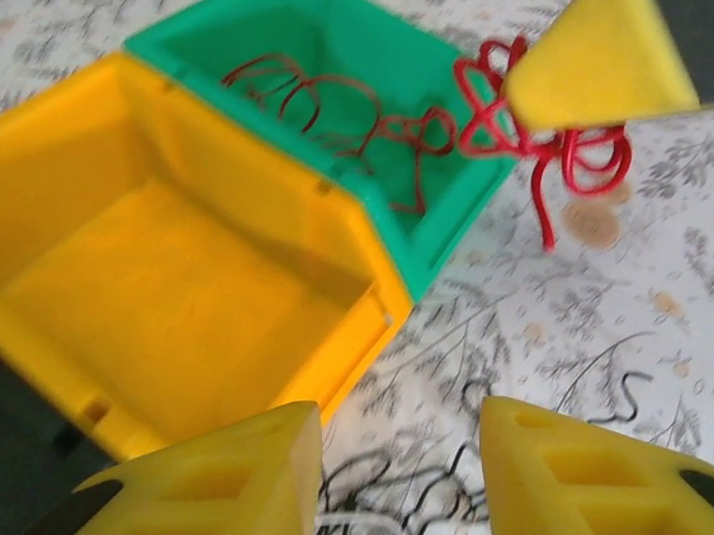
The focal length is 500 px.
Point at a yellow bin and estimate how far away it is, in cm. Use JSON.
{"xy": [180, 283], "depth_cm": 25.2}
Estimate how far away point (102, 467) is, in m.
0.139
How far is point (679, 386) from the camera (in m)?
0.273
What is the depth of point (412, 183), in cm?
30.8
